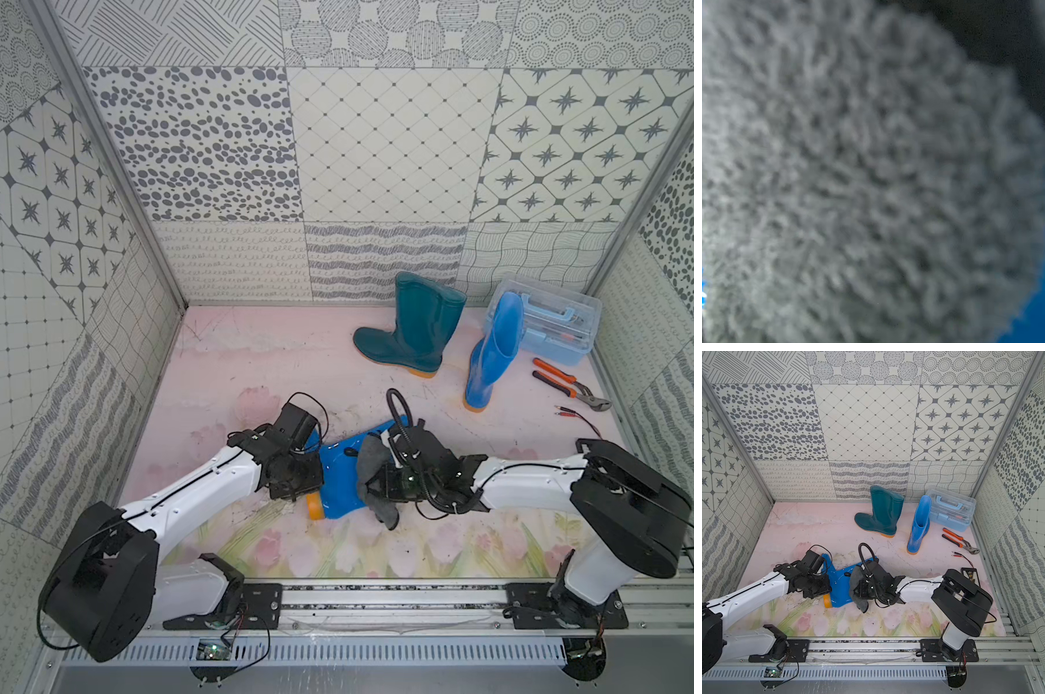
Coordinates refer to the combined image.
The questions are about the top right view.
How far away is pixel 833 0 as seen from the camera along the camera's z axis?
5.8cm

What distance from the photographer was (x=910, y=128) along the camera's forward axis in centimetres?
6.2

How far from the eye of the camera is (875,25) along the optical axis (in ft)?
0.193

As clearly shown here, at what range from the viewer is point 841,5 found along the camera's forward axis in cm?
5.8

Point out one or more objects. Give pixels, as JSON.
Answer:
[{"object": "dark grey cloth", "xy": [876, 176]}]
